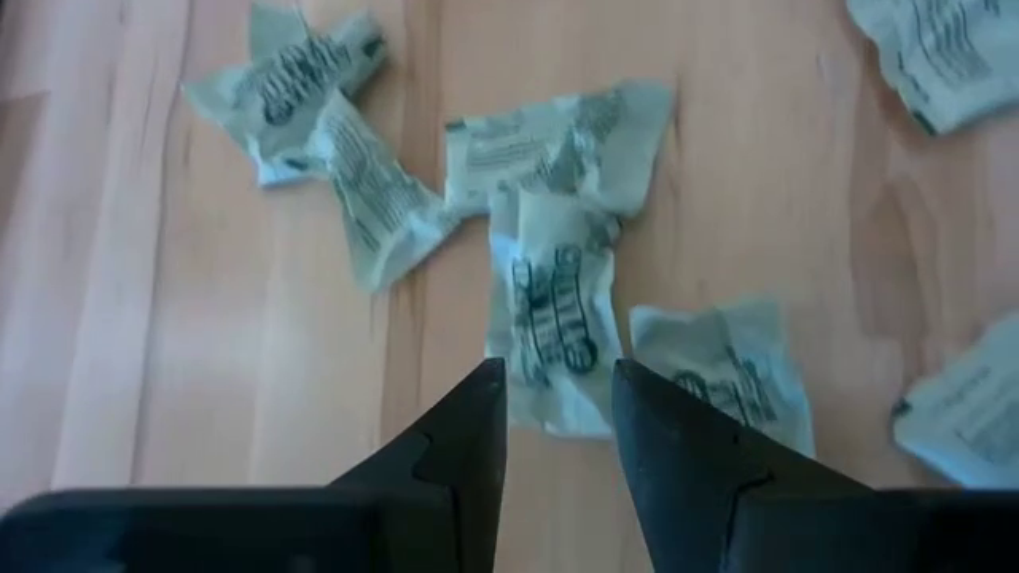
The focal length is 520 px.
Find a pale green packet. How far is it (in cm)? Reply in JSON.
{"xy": [570, 145], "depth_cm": 11.9}
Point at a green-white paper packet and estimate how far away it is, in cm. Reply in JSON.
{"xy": [946, 40], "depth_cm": 9.9}
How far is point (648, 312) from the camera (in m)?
0.108
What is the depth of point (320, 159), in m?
0.141
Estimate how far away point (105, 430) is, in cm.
16.9
